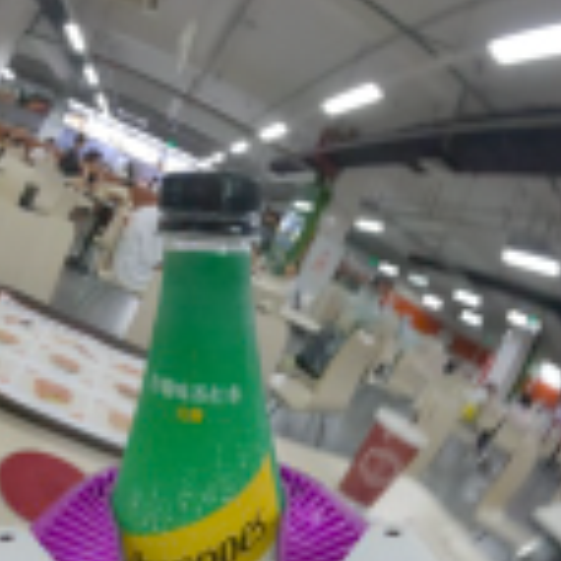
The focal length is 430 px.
Of the pair point column 2, row 351 and point column 361, row 233, the one farther out is point column 361, row 233.
The camera depth at point column 450, row 204 is 7.0 m.
The depth of point column 317, row 248 is 7.7 m.
The picture puts point column 174, row 509 at a depth of 0.1 m.
Checking point column 22, row 56 against point column 243, row 2, the one with less depth is point column 243, row 2.
